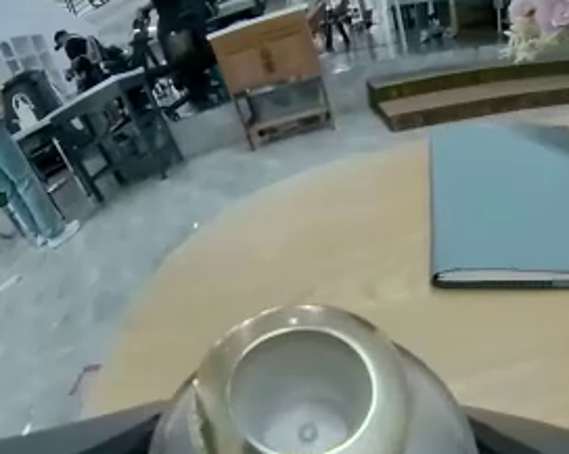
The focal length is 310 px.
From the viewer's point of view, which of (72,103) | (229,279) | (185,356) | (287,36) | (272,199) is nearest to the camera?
(185,356)

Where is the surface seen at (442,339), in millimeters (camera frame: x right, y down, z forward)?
(79, 57, 141)

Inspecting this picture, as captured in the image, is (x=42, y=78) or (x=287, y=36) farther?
(x=42, y=78)

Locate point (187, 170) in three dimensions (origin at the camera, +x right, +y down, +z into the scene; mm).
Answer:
(-719, -418, 2292)

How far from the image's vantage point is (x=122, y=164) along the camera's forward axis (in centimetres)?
259.9

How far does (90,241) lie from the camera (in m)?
1.802

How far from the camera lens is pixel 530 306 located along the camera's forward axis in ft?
0.436

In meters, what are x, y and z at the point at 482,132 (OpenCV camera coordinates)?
(0.201, -0.100, 0.282)

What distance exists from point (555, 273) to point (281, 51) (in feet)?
6.459

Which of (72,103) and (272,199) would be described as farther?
(72,103)

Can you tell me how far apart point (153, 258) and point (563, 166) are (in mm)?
1408

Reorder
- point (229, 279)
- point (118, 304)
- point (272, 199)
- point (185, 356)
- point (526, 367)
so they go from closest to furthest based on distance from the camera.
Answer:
point (526, 367) < point (185, 356) < point (229, 279) < point (272, 199) < point (118, 304)

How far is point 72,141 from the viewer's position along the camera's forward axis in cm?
234.8

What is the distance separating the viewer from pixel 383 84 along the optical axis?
6.201ft

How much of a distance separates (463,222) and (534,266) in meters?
0.055

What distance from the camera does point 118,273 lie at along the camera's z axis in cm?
134.9

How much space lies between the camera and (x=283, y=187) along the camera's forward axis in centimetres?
33.3

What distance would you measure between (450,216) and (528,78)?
2.278 meters

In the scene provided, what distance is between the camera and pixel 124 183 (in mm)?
2674

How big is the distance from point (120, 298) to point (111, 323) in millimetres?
138

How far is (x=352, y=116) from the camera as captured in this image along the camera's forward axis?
2.176 meters

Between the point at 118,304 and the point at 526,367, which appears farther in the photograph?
the point at 118,304

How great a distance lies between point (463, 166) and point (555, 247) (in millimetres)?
115
